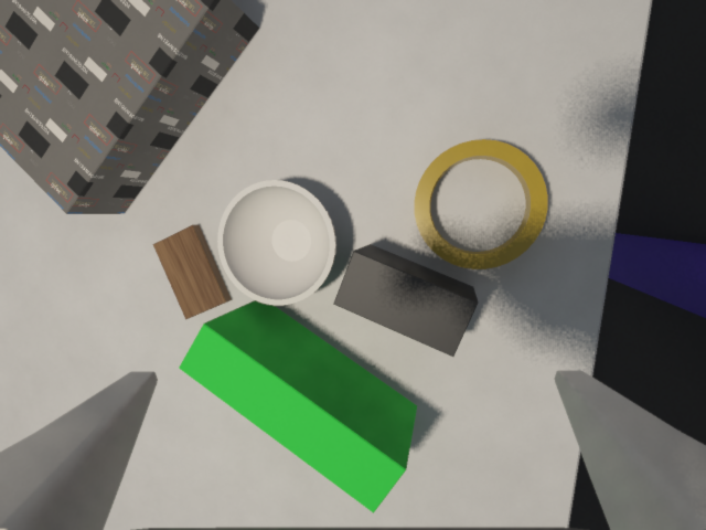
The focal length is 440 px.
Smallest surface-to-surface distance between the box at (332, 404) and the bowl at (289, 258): 0.4 inches
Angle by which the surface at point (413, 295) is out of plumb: 90 degrees
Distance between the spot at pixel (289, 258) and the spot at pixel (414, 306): 5.4 inches
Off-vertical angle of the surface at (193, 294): 90 degrees
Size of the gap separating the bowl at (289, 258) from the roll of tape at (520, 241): 2.6 inches
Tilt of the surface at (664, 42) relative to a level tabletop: 90 degrees
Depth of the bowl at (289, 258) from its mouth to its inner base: 1.5 inches
